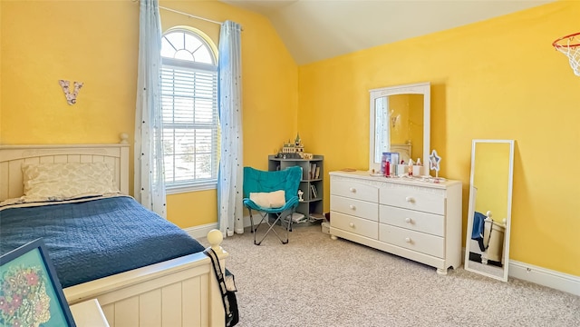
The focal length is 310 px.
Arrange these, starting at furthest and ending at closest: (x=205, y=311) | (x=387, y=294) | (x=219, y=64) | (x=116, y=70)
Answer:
(x=219, y=64) → (x=116, y=70) → (x=387, y=294) → (x=205, y=311)

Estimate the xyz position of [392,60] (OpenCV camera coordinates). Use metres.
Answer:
(1.17, -1.17, 3.59)

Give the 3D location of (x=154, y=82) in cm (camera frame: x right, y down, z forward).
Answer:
(-139, -83, 323)

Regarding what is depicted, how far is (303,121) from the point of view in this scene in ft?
15.4

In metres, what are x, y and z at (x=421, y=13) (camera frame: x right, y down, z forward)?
(1.29, -1.47, 3.09)

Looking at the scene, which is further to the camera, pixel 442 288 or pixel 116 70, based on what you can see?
pixel 116 70

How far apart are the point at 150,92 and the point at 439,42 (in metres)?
2.97

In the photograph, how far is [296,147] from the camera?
4.48m

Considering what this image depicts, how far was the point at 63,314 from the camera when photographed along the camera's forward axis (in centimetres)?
86

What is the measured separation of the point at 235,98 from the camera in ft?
12.6

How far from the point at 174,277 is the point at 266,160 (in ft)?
9.90

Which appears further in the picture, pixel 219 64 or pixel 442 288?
pixel 219 64

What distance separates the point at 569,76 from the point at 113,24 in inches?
158

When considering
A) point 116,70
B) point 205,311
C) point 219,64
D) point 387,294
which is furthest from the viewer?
point 219,64

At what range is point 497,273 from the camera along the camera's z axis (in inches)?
106

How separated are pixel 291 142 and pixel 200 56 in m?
1.72

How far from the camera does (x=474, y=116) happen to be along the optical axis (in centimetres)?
296

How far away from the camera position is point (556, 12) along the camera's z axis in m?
2.47

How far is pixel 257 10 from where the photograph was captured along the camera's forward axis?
4102 millimetres

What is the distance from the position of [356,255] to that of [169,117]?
2.55 metres

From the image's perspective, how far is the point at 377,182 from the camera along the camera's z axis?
329 centimetres

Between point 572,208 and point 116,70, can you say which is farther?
point 116,70

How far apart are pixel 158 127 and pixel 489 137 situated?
10.6ft
